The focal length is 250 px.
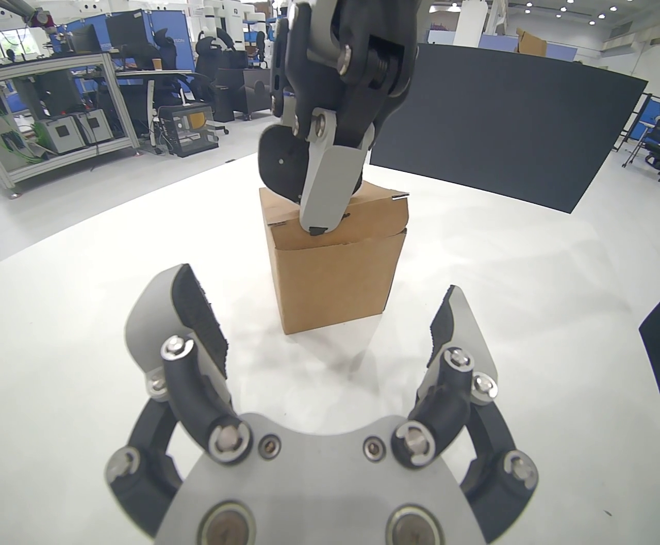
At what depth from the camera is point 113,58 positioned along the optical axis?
214.6cm

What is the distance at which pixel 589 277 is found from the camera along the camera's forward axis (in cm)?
24.3

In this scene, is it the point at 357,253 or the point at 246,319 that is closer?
the point at 357,253

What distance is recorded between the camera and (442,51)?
2.358ft

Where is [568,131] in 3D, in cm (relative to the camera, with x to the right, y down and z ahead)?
(72.4, -42.2, 65.4)

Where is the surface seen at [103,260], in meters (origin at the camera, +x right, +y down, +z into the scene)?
(-0.231, -0.016, 0.250)

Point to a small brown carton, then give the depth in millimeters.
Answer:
(335, 269), 161 millimeters

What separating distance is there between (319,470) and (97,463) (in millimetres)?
153

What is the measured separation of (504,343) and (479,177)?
0.893 meters

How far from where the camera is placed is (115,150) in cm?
269.9

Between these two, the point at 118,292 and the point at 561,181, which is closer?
the point at 118,292

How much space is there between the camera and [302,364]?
0.170 metres

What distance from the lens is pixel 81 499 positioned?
0.109 meters

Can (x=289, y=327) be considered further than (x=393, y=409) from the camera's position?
Yes

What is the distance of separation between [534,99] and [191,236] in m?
0.977

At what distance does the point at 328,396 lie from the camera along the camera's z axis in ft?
0.508

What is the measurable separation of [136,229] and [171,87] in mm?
3421

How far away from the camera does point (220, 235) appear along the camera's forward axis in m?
0.288
